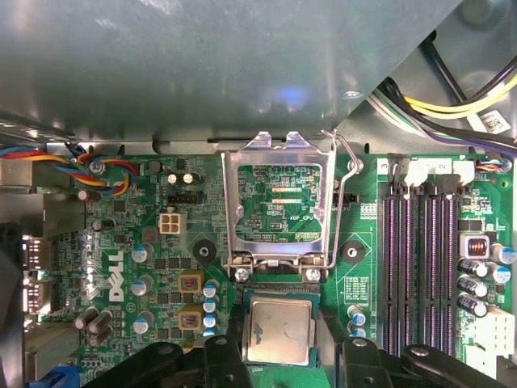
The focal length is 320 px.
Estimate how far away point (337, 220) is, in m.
0.148
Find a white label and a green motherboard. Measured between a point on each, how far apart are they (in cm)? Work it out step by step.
White label: at (115, 279), depth ≈ 16.5 cm
Green motherboard: at (279, 194), depth ≈ 16.2 cm
Difference across the image ≈ 9.5 cm
Depth difference = 16.5 - 16.2 = 0.3 cm
Distance = √(difference across the image² + depth difference²) = √(9.5² + 0.3²) = 9.5 cm
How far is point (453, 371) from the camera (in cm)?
9.3
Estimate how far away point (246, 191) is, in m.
0.162
